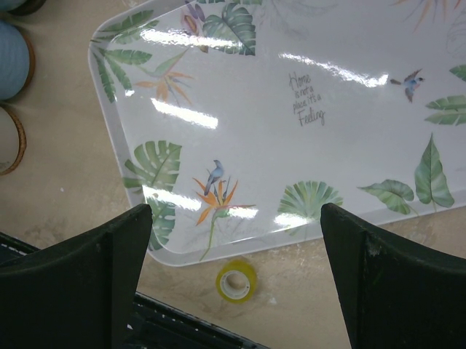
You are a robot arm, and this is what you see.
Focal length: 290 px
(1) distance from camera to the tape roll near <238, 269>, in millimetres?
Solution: 336mm
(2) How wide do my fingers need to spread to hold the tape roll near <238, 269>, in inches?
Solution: 1.8in
